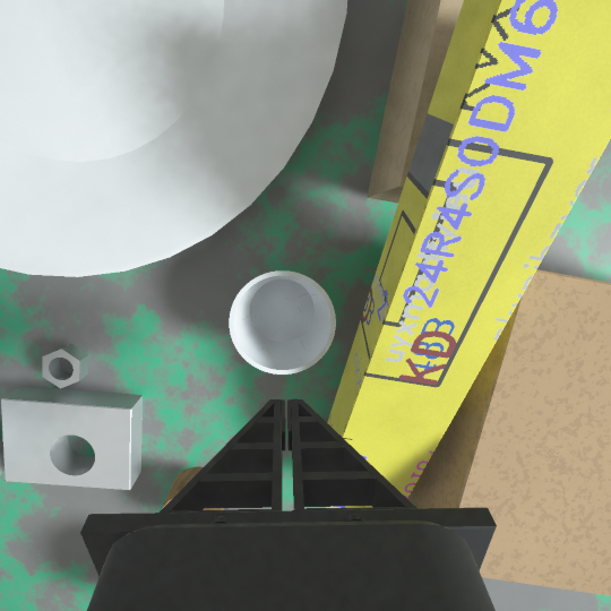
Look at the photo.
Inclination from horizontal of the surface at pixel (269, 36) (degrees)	23
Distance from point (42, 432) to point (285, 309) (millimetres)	142
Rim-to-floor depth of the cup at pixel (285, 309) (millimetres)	28
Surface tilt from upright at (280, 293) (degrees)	90
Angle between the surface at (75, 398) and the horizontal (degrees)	89
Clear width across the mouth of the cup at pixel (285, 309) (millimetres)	44
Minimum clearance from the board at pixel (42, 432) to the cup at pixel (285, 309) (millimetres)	70
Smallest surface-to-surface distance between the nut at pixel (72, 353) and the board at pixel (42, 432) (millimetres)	5
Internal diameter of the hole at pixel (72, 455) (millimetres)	24
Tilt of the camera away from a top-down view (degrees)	12
